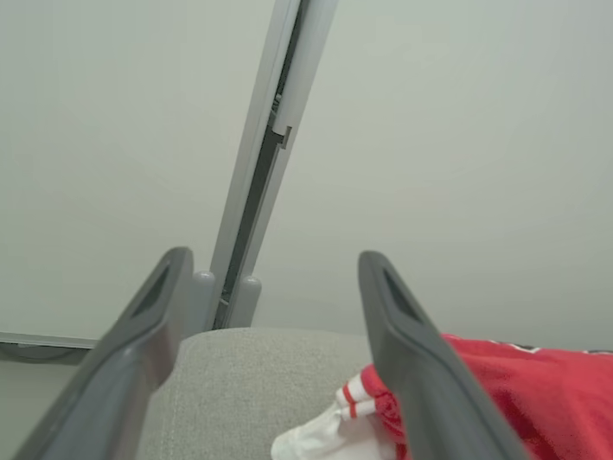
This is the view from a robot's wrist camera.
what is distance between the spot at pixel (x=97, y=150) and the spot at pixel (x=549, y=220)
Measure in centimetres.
About 78.4 centimetres, straight-line.
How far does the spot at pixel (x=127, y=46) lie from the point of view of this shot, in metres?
Roughly 0.514 metres.
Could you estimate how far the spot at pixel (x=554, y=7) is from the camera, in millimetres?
624 millimetres.
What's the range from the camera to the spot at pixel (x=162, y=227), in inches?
24.9 inches.
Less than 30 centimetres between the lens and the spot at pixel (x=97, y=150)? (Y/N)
N
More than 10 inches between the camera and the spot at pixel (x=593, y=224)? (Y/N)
Y
